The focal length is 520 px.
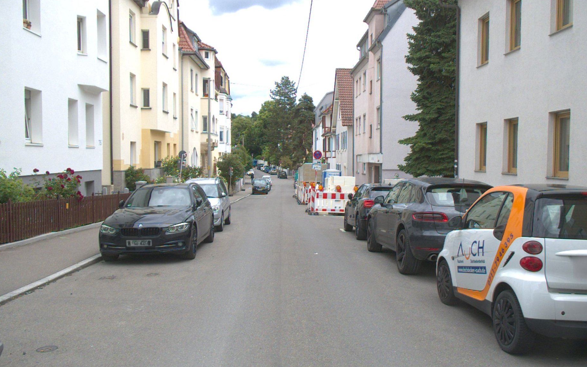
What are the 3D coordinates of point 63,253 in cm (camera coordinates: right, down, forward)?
(-466, 135, 1049)

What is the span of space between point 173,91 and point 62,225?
77.6 ft

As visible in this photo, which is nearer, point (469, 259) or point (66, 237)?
point (469, 259)

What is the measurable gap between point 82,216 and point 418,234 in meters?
10.1

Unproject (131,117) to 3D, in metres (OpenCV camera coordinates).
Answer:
(-8.56, -3.35, 27.37)

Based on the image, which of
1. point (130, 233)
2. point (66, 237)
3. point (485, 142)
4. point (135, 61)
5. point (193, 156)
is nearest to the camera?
point (130, 233)

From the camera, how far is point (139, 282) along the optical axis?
7.95m

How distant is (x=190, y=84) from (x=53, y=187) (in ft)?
94.7

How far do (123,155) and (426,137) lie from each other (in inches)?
584

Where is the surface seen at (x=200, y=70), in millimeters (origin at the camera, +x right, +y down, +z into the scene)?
(-8431, -9743, 46544)

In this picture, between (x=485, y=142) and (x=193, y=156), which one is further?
(x=193, y=156)

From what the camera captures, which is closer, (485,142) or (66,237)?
(66,237)

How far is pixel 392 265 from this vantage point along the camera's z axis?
9708 millimetres

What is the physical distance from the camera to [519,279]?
485 cm

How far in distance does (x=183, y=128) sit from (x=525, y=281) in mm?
38616

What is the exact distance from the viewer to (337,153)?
56021 mm

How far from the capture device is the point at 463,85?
53.7ft

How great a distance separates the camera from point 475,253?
589cm

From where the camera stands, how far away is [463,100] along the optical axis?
16.4 metres

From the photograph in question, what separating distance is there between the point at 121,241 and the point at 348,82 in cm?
4258

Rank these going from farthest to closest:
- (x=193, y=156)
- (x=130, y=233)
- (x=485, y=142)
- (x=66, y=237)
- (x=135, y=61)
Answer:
(x=193, y=156) > (x=135, y=61) > (x=485, y=142) > (x=66, y=237) > (x=130, y=233)

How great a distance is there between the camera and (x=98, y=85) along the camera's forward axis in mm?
19202

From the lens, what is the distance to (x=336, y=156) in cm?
5610
